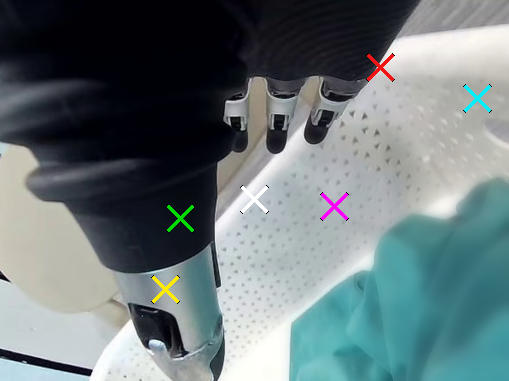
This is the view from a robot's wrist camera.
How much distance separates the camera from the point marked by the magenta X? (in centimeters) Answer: Somewhere near 22.0 centimetres.
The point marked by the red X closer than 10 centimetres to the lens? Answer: No.
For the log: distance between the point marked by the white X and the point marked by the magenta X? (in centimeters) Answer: Roughly 6.8 centimetres in a straight line.
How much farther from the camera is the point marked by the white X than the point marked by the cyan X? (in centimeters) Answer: 8.3 centimetres behind.
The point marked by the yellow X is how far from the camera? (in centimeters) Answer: The point marked by the yellow X sits about 6.5 centimetres away.
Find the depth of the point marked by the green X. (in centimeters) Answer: Around 6.4 centimetres.
